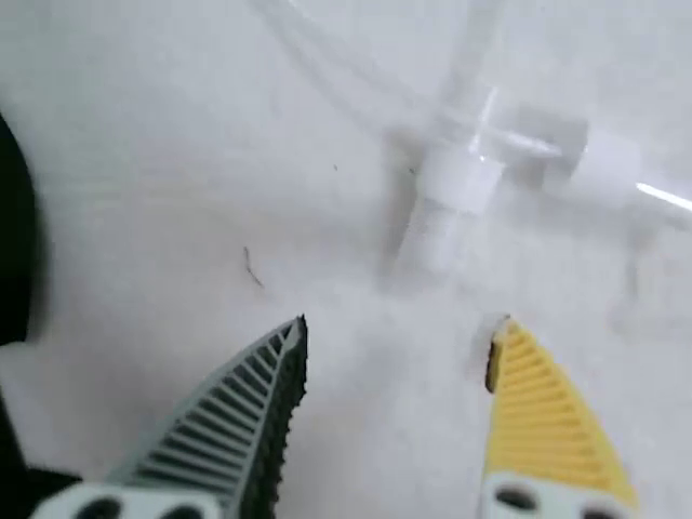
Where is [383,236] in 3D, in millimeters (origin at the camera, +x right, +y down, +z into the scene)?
(13, -8, 176)

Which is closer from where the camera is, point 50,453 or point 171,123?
point 171,123

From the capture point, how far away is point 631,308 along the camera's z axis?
166 mm

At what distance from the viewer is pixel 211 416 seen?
0.308ft

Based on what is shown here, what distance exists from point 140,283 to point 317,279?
73 mm

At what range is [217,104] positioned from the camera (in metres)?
0.18

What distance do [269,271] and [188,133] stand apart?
0.06m

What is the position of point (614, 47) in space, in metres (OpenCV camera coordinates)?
(0.084, -0.066, 0.153)

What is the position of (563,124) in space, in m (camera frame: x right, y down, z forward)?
(0.071, -0.044, 0.160)

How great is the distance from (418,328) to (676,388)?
0.09 meters

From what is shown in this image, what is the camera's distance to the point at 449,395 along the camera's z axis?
0.600 ft

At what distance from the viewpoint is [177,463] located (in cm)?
8.4

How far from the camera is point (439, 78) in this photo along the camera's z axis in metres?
0.16

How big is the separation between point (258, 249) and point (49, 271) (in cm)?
9.1

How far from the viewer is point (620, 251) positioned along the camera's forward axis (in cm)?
16.4

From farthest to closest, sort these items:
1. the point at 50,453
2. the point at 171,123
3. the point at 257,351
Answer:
the point at 50,453, the point at 171,123, the point at 257,351

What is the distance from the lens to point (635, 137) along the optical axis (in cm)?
15.6

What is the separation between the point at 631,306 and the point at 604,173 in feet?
0.15

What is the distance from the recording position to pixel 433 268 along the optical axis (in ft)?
0.57

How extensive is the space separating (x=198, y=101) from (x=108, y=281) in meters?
0.08

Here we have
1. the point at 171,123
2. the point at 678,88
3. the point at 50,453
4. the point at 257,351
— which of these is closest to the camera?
the point at 257,351

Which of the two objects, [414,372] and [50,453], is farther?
[50,453]

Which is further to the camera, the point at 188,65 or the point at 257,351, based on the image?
the point at 188,65
